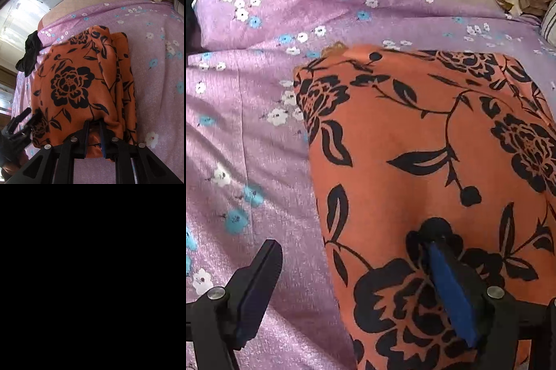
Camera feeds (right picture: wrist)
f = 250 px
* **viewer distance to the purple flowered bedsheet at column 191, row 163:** 20cm
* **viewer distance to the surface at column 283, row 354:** 12cm
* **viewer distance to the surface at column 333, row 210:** 12cm
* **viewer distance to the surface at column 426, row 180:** 12cm
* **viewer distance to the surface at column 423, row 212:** 12cm
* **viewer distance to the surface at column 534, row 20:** 48cm
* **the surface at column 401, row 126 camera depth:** 14cm
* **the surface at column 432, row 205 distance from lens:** 12cm
